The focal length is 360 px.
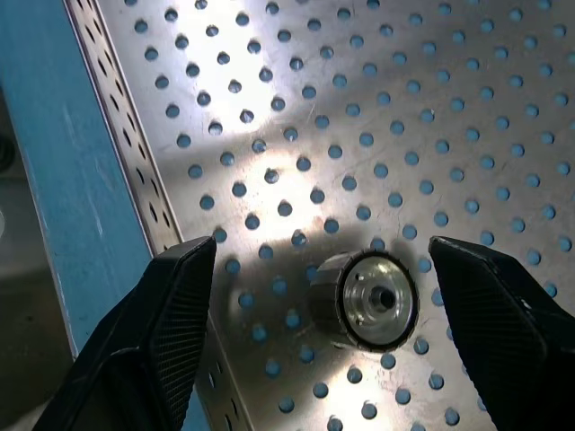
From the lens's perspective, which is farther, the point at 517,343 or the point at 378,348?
the point at 378,348

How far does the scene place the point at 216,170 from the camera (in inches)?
5.91

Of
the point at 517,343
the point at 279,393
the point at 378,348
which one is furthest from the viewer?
the point at 279,393

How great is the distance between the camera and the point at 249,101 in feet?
0.513

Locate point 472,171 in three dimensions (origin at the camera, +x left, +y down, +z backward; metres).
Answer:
(-0.083, -0.020, -0.156)

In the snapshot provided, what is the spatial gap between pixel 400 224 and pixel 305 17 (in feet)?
0.344

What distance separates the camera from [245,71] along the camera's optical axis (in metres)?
0.158

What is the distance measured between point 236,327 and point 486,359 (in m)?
0.091

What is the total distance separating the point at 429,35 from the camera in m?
0.163

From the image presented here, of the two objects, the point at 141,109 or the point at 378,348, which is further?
the point at 141,109

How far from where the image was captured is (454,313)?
92 millimetres

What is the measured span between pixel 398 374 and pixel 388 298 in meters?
0.051

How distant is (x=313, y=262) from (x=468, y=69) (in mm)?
115

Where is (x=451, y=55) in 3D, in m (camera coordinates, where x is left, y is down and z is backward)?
(-0.077, -0.075, -0.162)

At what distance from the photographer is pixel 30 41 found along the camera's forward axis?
6.18 inches

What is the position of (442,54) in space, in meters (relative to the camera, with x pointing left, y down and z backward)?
(-0.073, -0.075, -0.162)

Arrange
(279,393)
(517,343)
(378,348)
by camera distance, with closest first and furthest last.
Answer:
(517,343) < (378,348) < (279,393)

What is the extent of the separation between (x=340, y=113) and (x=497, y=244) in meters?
0.089

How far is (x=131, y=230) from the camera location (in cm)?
14.2

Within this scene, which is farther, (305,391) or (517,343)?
(305,391)

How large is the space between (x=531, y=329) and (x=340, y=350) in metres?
0.089

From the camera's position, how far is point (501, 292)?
70 millimetres

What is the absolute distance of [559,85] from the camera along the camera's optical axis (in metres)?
0.161
